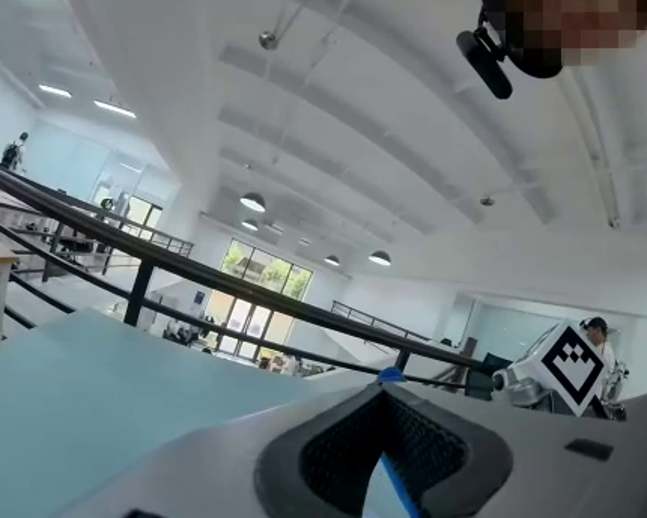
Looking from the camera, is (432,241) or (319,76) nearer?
(319,76)

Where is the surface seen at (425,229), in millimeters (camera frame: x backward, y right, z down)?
(-5346, 2526, -757)

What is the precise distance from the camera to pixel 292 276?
6.343m

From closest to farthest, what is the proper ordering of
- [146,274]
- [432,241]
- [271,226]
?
[146,274] → [432,241] → [271,226]

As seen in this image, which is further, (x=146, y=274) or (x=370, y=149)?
(x=370, y=149)

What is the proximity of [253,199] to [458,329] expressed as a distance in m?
5.394

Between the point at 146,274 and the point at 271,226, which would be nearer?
the point at 146,274

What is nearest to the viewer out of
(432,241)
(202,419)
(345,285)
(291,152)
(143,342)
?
(202,419)

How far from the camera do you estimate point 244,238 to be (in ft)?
19.903

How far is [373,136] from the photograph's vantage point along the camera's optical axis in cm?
333.0

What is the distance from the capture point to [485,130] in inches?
88.93

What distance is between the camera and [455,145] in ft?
9.470

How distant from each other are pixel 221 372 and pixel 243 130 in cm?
453.3

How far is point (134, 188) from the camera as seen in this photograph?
156.05 inches

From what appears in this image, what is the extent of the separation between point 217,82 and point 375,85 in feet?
8.089

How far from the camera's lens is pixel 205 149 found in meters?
4.399

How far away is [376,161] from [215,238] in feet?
14.646

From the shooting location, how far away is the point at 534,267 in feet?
11.025

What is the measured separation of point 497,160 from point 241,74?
3828 mm

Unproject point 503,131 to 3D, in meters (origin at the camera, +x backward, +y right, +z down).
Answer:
(-2.206, 2.239, -1.646)

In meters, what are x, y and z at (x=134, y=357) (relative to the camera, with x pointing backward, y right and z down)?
(-0.448, -0.485, 0.244)

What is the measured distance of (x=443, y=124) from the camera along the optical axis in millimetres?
2640

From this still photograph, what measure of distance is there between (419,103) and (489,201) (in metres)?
1.552
